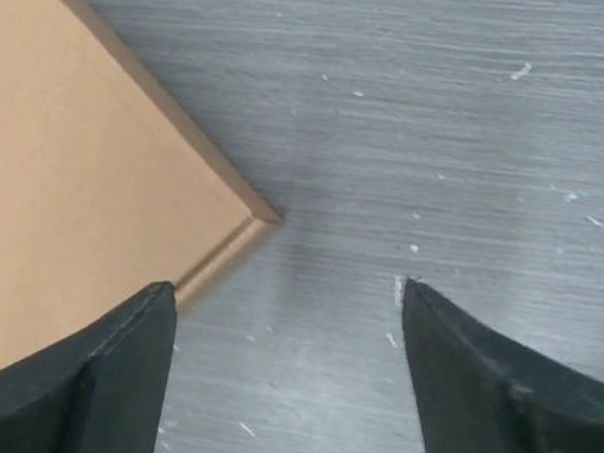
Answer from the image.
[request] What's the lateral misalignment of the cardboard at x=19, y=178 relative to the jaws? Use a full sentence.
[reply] To be in line with the cardboard at x=19, y=178, the fingertips should slide 13.1 cm left.
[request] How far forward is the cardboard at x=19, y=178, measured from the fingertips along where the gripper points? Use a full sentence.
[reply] The along-axis distance from the fingertips to the cardboard at x=19, y=178 works out to 11.5 cm.
